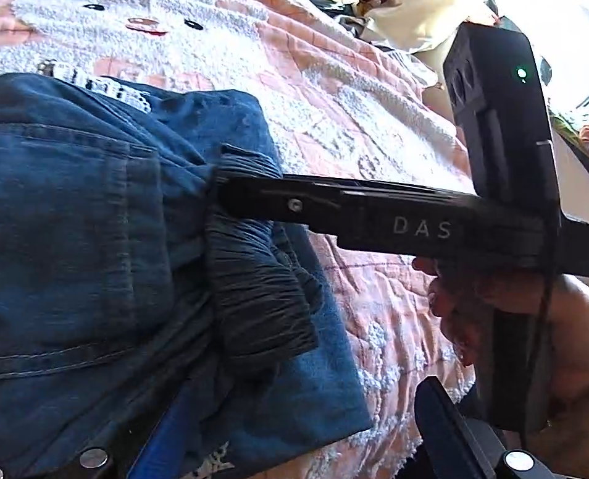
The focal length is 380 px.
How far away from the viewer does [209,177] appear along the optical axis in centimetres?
16.3

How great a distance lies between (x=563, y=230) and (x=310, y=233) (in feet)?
0.509

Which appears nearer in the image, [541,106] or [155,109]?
[541,106]

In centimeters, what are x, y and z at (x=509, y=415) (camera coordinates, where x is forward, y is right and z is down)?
(16.5, 11.7, 9.1)

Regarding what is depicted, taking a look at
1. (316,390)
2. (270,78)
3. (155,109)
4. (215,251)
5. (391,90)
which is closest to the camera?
(215,251)

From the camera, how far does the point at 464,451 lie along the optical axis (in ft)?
0.243

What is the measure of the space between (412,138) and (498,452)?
44.4 centimetres

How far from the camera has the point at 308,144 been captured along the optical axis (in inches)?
12.21

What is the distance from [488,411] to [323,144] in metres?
0.244

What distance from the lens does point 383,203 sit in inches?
5.03

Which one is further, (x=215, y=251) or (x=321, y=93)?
(x=321, y=93)

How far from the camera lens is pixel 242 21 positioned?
422mm

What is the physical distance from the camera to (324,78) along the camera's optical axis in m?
0.442

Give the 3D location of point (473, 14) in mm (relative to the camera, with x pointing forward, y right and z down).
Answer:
(1621, 931, -1243)

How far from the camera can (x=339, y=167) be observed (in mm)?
315

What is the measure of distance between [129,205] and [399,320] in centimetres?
19.4

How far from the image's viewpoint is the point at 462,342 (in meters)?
0.176
